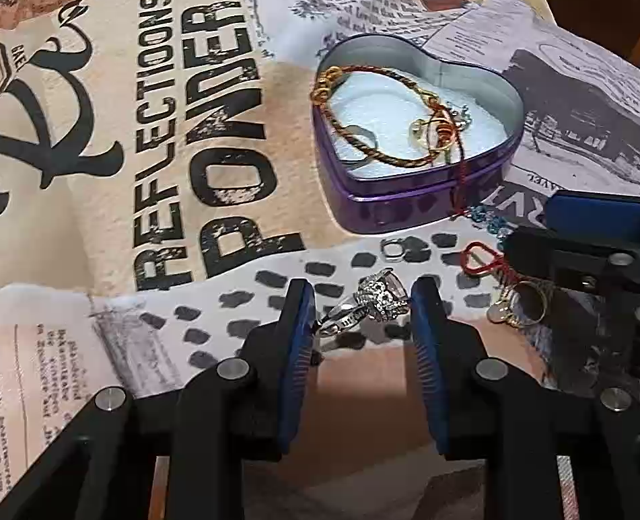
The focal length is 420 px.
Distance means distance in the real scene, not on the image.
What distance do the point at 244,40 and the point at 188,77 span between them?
4.2cm

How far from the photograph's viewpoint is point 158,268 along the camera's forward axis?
0.513 ft

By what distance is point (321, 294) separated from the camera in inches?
6.17

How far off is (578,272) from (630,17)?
6.448ft

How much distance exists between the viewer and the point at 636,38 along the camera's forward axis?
1.215m

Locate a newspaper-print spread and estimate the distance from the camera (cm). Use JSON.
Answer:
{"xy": [202, 130], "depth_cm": 18.0}

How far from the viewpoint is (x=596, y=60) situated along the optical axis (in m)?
0.227

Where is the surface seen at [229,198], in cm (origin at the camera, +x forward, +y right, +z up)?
(17.7, -4.0, 2.6)

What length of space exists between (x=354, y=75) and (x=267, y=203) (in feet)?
0.272

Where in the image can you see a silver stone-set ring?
[379,292]

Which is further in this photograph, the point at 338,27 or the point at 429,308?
the point at 338,27

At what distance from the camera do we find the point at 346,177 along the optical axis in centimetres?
14.9

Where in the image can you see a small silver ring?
[394, 250]

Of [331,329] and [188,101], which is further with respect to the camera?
[188,101]

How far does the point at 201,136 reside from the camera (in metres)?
0.178

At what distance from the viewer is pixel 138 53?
0.211m

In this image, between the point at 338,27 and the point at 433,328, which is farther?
the point at 338,27

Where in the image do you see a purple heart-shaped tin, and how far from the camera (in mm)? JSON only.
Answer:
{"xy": [410, 217], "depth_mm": 167}

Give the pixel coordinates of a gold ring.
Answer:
(521, 305)

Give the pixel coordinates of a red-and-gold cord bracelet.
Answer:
[388,77]

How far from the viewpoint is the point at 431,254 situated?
167mm

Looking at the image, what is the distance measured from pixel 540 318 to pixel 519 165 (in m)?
0.083

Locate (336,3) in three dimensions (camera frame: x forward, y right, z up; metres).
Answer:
(0.238, 0.008, 0.169)
